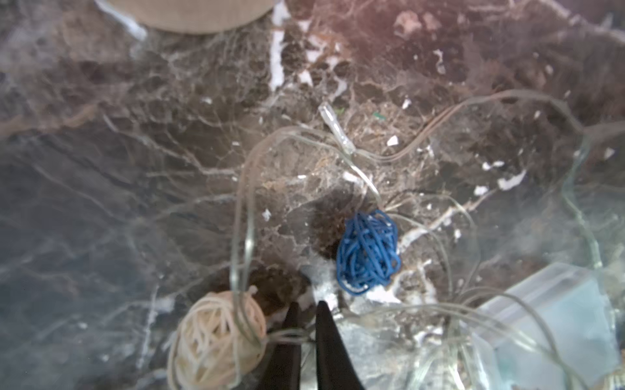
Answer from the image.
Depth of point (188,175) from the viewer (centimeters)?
Around 9.1 cm.
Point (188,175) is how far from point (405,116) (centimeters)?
Around 10.7 cm.
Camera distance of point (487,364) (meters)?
Around 0.120 m.
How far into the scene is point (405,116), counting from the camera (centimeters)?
Around 11.3 cm.
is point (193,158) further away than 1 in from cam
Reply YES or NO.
YES.
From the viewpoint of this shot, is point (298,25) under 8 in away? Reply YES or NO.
YES.
